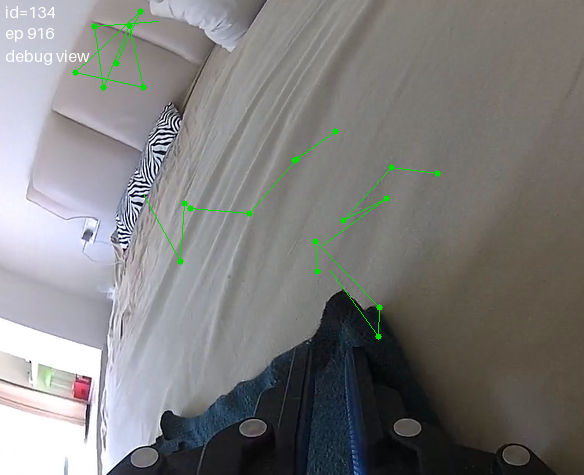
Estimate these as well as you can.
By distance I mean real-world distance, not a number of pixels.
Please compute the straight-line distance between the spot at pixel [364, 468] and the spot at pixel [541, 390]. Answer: Looks like 6 centimeters.
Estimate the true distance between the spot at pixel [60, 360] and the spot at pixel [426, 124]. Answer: 242 centimeters
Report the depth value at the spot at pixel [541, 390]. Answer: It's 8 centimeters away.
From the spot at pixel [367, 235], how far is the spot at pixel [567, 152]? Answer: My estimate is 10 centimeters.
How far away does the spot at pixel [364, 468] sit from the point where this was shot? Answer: Estimated at 7 centimeters.
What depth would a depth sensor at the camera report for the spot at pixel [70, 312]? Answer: Maybe 192 centimeters.
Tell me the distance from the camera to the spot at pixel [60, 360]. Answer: It's 183 centimeters away.
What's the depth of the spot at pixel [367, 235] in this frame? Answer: Its depth is about 16 centimeters.
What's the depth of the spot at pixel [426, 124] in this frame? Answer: Roughly 15 centimeters from the viewpoint.
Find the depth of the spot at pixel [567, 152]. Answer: 9 centimeters or so.
